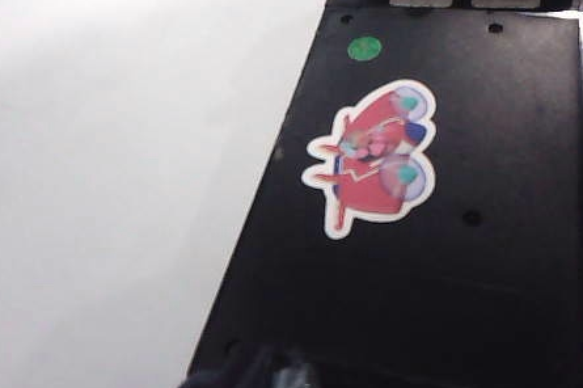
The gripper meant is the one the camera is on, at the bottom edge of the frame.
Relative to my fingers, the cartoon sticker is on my right.
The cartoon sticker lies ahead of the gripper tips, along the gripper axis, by 2.4 in.
